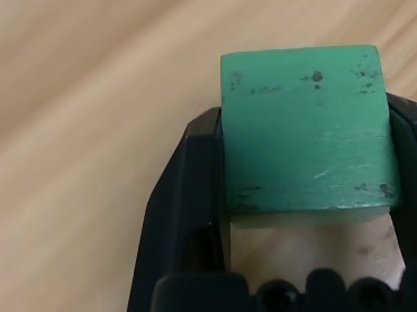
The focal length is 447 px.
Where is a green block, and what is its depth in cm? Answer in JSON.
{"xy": [307, 128], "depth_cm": 11.3}
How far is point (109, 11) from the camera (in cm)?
20.8
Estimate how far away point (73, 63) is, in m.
0.197
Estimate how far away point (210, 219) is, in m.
0.084
